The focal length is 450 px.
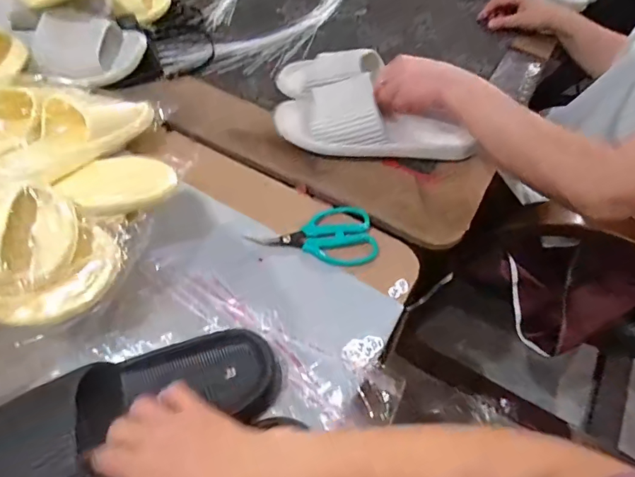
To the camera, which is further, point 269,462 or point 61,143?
point 61,143

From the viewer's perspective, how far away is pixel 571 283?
774 mm

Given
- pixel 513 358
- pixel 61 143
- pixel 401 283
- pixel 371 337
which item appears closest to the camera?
pixel 371 337

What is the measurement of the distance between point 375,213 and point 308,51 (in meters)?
0.381

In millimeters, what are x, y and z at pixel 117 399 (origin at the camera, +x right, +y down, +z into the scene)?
(-156, 126, 350)

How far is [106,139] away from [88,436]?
356mm

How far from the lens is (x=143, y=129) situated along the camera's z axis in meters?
0.605

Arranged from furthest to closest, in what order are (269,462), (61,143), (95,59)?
1. (95,59)
2. (61,143)
3. (269,462)

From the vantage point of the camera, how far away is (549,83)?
110.1 centimetres

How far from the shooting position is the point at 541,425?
3.657 feet

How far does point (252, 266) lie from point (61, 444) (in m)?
0.239

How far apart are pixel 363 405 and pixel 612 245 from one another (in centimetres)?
51.0

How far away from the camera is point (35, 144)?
0.556m

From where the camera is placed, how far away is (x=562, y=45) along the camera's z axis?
87.7 cm

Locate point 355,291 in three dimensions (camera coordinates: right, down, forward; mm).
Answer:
(41, 58, 489)

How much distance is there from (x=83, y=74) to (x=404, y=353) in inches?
39.02

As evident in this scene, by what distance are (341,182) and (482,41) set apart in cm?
49.7

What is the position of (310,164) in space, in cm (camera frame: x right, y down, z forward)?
(-0.9, -10.1, 61.6)

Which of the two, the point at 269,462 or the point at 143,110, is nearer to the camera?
the point at 269,462

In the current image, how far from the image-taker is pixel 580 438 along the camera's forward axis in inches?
43.52

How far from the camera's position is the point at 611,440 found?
3.567ft

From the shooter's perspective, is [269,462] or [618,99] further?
[618,99]

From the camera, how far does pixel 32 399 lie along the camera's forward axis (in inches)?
13.78
